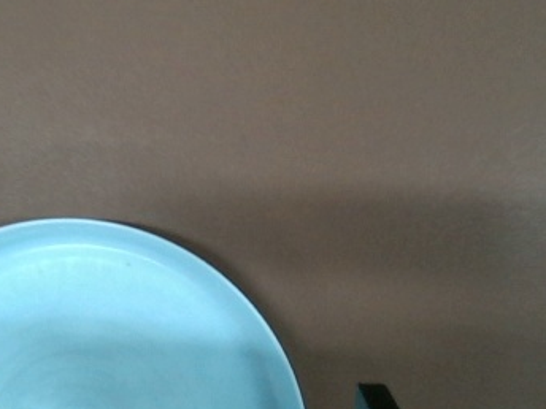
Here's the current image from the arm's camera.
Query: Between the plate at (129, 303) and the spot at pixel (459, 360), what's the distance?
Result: About 14 centimetres.
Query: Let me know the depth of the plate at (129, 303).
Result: About 25 centimetres.
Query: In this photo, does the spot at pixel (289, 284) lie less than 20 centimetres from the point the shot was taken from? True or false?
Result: False.
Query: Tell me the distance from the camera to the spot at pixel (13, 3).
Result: About 24 centimetres.
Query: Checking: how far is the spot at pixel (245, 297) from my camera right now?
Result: About 24 centimetres.
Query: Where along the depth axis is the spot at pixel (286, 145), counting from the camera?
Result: About 26 centimetres.
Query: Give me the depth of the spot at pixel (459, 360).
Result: About 26 centimetres.
